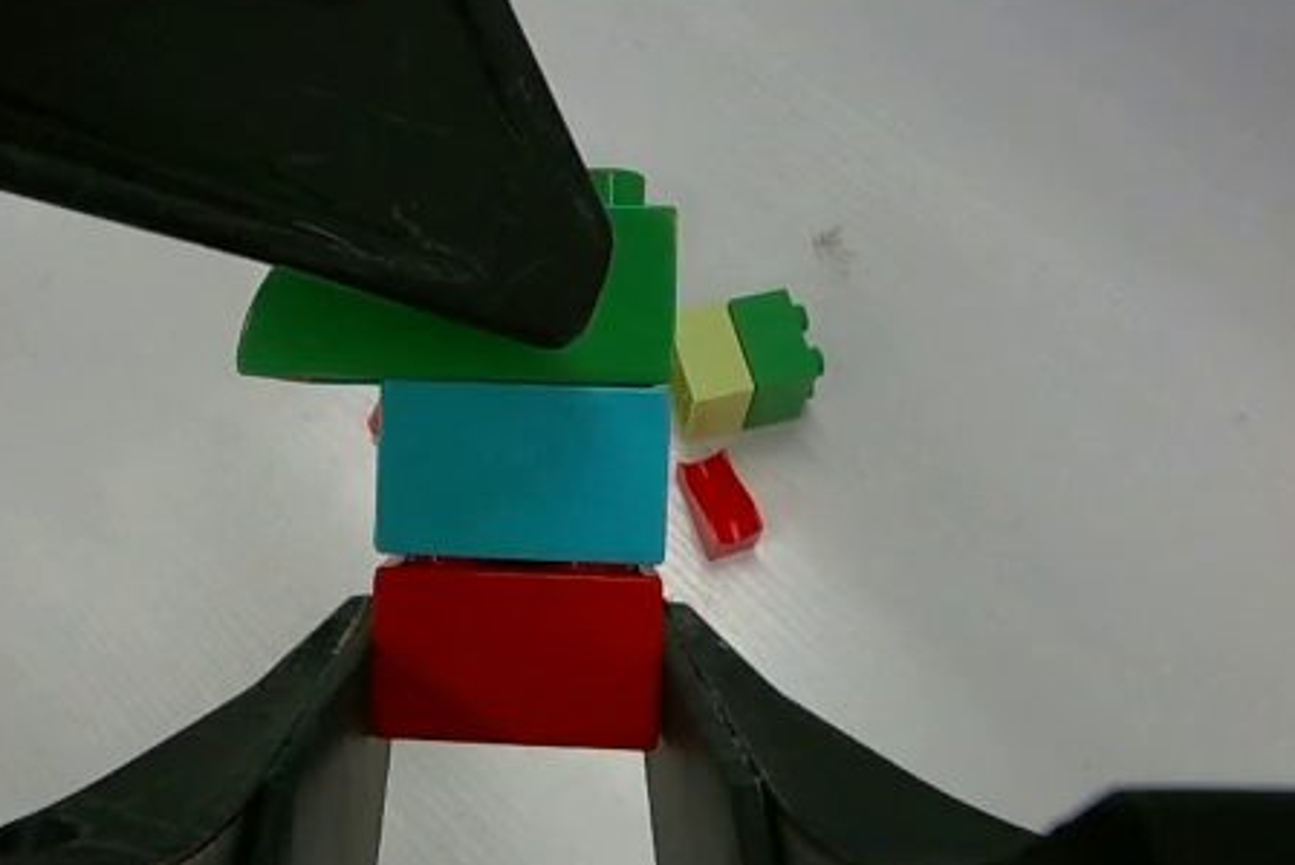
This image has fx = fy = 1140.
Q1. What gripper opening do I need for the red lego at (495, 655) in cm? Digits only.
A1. 1.9

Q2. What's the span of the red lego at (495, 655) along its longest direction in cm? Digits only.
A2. 3.1

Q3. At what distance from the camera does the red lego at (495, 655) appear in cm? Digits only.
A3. 12.3

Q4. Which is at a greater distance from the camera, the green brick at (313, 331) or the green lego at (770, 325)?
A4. green lego

